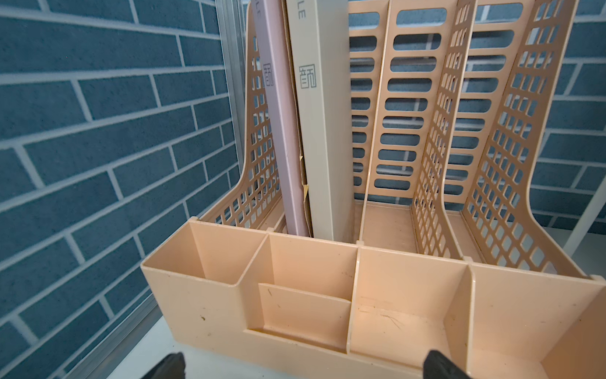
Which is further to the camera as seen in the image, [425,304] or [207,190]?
[207,190]

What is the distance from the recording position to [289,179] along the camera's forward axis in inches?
7.67

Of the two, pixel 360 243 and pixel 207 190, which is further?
pixel 207 190

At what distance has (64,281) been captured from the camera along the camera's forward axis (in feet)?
0.78

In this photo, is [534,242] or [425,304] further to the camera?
[534,242]

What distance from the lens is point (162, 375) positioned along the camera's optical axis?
0.07 meters

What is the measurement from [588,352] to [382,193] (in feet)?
0.97

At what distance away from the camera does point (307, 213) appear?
0.687ft

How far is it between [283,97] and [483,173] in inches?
12.90

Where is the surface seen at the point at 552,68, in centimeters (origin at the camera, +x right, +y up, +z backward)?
(25.0, 11.2, -26.0)

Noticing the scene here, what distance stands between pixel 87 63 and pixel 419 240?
418mm

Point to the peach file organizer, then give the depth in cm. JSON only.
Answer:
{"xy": [378, 284], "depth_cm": 20.0}

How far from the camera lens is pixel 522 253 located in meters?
0.24

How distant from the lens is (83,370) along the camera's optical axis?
239mm

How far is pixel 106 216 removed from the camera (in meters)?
0.28

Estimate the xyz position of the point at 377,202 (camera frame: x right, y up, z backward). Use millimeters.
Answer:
(134, -24, -445)

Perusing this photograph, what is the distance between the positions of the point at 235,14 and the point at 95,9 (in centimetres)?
22.4

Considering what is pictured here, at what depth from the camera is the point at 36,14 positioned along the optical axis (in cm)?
21.5
